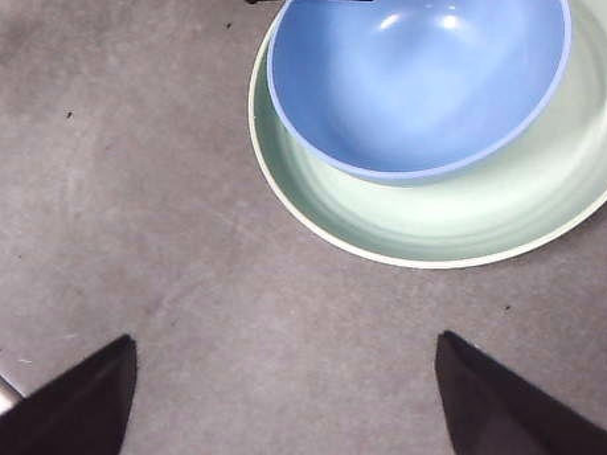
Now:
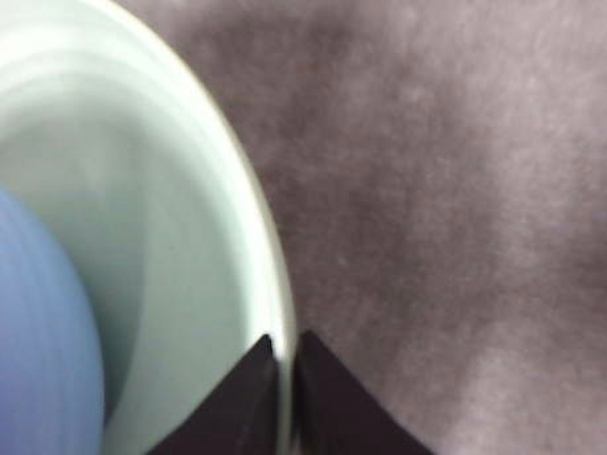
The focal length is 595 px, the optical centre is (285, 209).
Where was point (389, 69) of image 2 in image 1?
out of view
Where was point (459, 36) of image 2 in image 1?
out of view
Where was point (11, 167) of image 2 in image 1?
out of view
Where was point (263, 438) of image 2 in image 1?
on the gripper
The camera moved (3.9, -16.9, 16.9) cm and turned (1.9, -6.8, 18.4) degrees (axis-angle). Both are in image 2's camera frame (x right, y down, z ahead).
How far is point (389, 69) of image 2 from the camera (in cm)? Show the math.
In image 1: out of view, so can't triangulate
Estimated depth ~ 19.9 cm
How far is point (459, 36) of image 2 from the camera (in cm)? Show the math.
In image 1: out of view, so can't triangulate
Estimated depth ~ 19.0 cm
